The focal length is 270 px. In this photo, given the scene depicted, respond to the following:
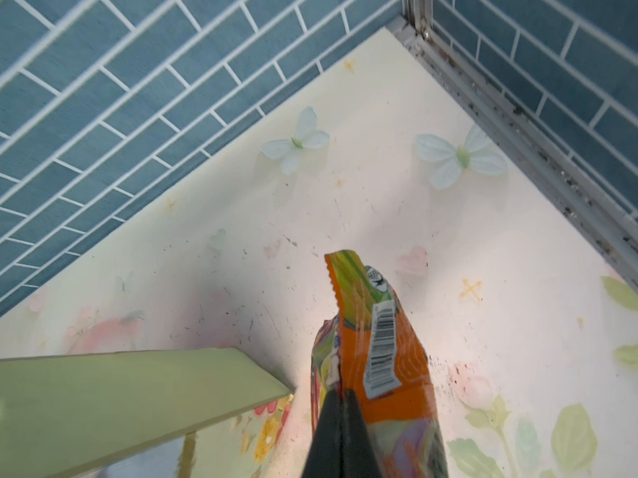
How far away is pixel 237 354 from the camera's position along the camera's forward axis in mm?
338

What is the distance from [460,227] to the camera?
0.31 meters

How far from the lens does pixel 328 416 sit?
0.07 metres

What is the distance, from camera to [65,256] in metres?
0.57

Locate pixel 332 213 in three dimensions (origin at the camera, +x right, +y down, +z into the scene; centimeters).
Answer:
(2.1, -3.2, 37.6)

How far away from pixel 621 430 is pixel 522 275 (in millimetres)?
139

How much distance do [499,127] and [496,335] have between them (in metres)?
0.24

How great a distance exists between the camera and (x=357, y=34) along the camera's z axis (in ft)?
1.52

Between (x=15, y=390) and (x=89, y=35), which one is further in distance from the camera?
(x=89, y=35)

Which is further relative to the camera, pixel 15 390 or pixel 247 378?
pixel 247 378

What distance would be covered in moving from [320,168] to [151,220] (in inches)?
13.03

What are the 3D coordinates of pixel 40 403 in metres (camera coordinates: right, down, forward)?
(-0.163, 0.090, 0.165)

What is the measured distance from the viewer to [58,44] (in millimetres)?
333

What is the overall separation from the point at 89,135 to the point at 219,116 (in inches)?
7.22

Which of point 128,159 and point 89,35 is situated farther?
point 128,159

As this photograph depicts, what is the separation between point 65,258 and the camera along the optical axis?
1.896ft

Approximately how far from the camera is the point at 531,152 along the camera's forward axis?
0.32m

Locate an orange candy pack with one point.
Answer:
[383,351]
